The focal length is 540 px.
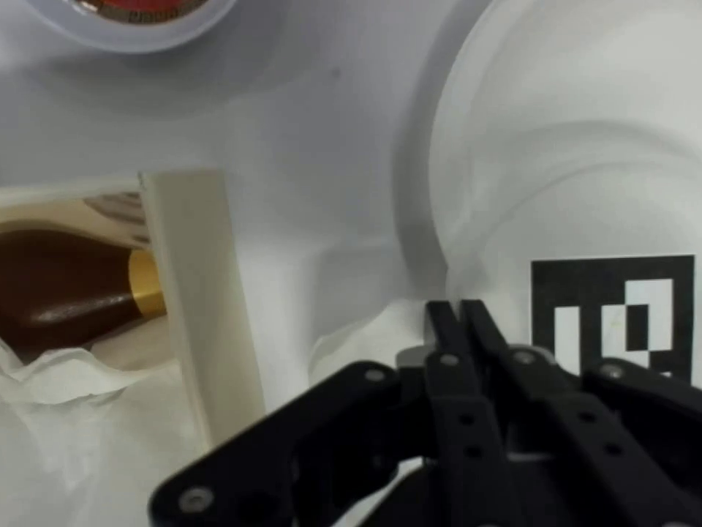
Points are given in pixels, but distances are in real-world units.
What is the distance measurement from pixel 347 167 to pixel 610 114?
0.090 metres

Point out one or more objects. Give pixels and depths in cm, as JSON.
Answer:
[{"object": "black-and-white square marker", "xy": [545, 282], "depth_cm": 18.1}, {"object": "round white lid-like disc", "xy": [591, 213], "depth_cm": 18.0}, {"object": "plate", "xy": [620, 65], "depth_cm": 17.4}, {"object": "pale wooden box", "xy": [204, 293], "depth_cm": 14.8}]

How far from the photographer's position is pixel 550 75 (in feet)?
0.574

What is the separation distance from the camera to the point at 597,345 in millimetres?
182

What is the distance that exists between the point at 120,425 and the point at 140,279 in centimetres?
4.9

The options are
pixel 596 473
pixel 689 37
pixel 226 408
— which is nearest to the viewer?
pixel 596 473

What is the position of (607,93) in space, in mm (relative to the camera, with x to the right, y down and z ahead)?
(85, -56, 177)

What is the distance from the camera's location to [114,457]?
0.176 metres

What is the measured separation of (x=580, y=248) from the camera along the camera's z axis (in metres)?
0.180

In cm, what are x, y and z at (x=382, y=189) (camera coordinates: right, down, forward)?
(1.1, -2.6, 19.0)

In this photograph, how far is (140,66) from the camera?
181mm

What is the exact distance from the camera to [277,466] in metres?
0.092

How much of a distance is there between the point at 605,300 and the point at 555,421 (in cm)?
10.0

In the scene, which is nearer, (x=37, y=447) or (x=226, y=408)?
(x=226, y=408)

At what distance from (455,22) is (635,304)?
11.3cm

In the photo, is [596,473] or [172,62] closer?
[596,473]

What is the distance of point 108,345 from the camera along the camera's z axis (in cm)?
17.4

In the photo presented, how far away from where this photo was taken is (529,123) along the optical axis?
0.179 metres
